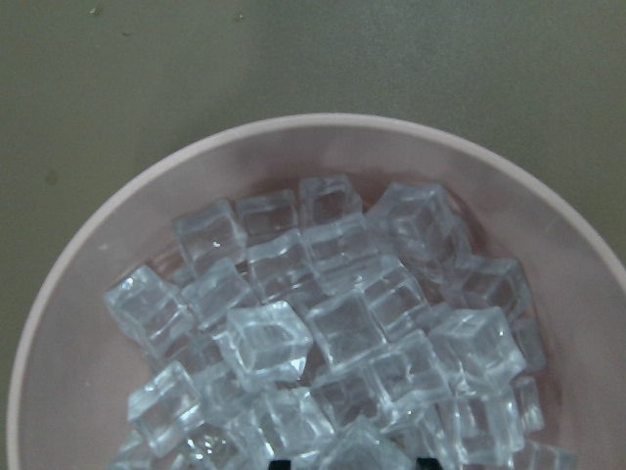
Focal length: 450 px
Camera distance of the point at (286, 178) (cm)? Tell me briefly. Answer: The point at (286, 178) is at a depth of 17.2 centimeters.
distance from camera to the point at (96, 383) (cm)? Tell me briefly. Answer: The point at (96, 383) lies at roughly 17.8 centimeters from the camera.
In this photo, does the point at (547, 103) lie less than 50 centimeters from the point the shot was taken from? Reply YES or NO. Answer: YES
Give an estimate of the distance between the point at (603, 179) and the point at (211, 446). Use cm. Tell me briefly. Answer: Between the point at (603, 179) and the point at (211, 446), the distance is 21.5 centimeters.
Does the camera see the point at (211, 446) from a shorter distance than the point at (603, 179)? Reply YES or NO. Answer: YES
